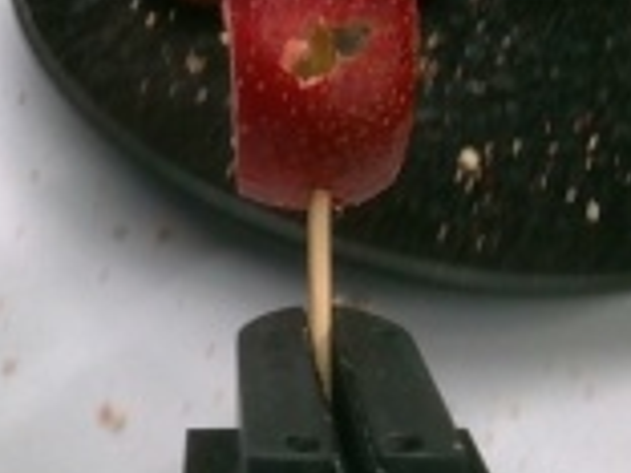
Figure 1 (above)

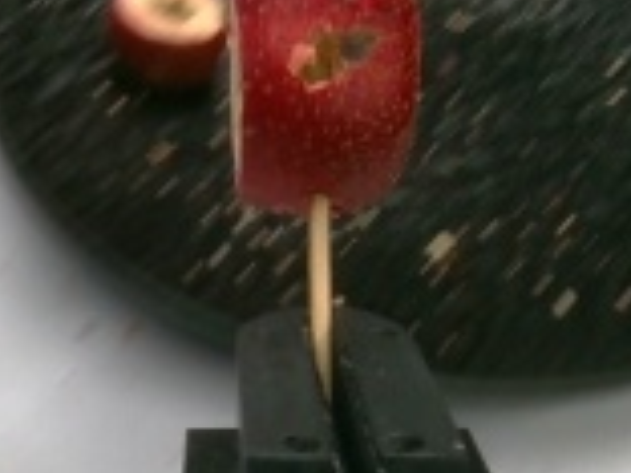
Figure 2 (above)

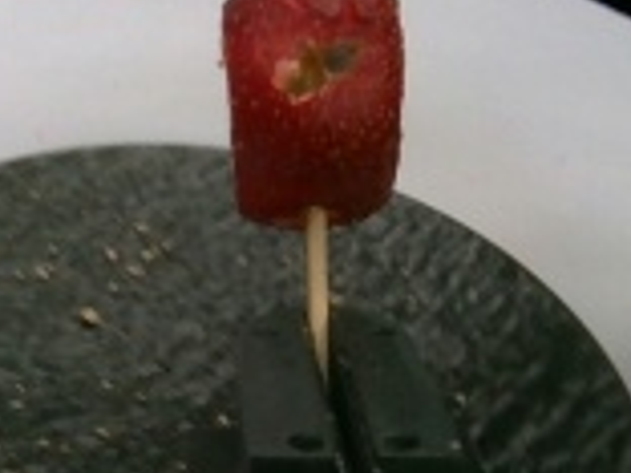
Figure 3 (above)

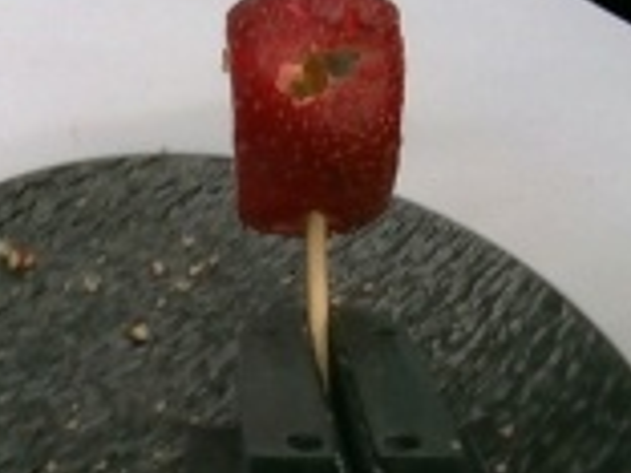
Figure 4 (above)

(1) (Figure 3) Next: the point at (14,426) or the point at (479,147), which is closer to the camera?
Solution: The point at (14,426), I think.
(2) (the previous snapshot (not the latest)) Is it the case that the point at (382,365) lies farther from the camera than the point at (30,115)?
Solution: No
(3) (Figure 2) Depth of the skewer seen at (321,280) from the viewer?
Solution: Its depth is about 10.0cm.
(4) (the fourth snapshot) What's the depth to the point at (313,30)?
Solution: The depth is 9.6cm.
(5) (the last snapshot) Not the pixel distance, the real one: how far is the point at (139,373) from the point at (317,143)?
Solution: Around 13.8cm.
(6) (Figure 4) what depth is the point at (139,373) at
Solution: Somewhere near 21.9cm.
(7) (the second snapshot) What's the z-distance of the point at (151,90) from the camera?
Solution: That's 22.0cm.
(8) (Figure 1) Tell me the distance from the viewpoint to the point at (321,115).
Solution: The depth is 8.3cm.
